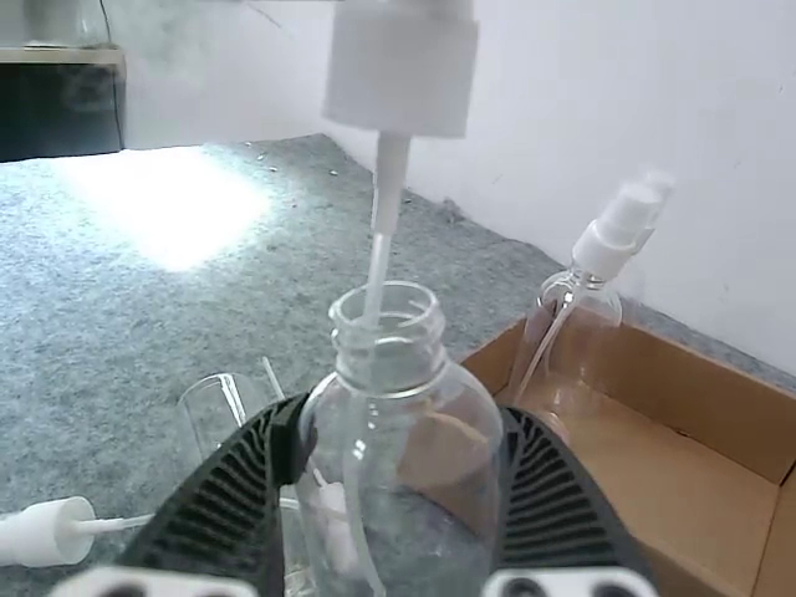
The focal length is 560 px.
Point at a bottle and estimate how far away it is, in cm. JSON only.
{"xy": [402, 429], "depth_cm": 10.9}
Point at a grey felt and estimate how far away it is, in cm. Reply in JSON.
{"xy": [106, 336], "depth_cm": 34.0}
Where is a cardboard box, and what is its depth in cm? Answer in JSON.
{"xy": [687, 442], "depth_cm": 33.8}
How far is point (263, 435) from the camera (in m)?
0.112
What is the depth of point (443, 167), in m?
0.652
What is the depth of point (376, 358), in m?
0.106
